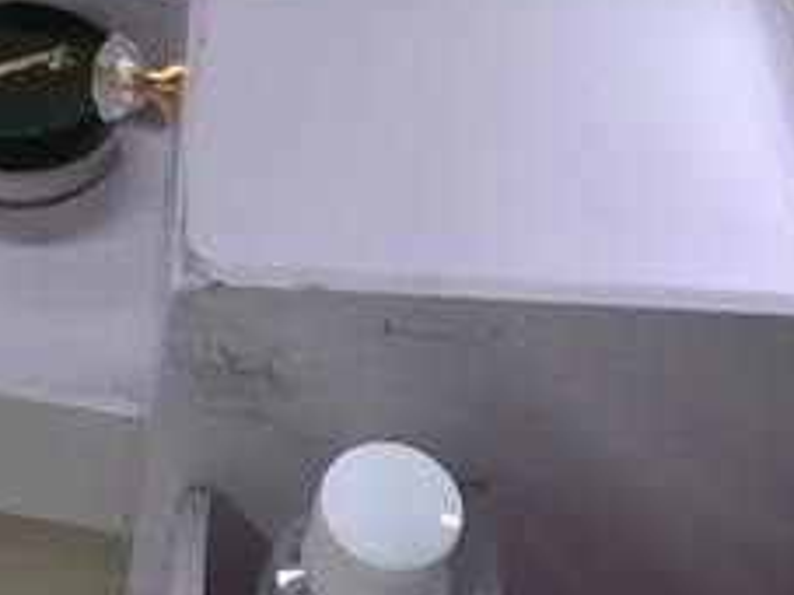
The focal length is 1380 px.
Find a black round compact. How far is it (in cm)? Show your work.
Location: (5, 68)
Edge pixels: (15, 5), (15, 204)
Size in pixels = 204 − 5 = 199 px
Actual size ≈ 5.6 cm
Depth = focal length × actual size ÷ size in pixels = 1380 × 5.6 ÷ 199 = 38.8 cm
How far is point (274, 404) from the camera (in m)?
0.25
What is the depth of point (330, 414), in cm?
25.1
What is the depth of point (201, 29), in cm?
26.5
